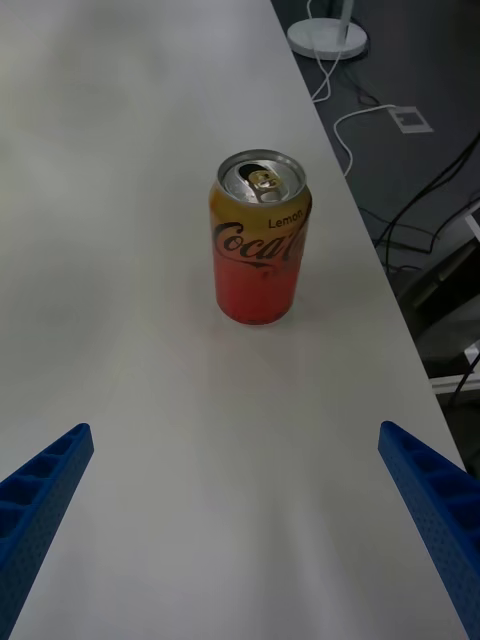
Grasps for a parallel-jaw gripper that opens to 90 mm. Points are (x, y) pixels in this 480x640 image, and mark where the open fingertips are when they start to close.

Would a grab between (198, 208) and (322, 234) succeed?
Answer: Yes

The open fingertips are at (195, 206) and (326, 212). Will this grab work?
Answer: Yes

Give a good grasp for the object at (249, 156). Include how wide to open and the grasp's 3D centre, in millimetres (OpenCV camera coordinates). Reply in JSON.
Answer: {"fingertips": [[193, 218], [325, 221]], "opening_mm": 87, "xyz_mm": [14, -68, 260]}

